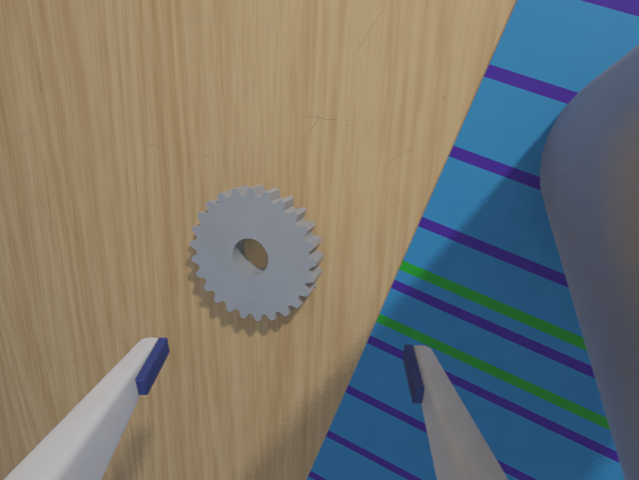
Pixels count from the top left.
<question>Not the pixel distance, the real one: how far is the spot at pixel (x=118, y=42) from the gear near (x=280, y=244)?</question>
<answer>4 inches</answer>
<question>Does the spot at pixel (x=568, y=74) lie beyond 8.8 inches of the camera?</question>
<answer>nope</answer>
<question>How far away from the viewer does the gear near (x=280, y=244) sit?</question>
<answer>6 inches</answer>
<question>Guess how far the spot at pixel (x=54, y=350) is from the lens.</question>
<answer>8 inches</answer>
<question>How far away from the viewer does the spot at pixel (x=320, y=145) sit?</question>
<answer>6 inches</answer>
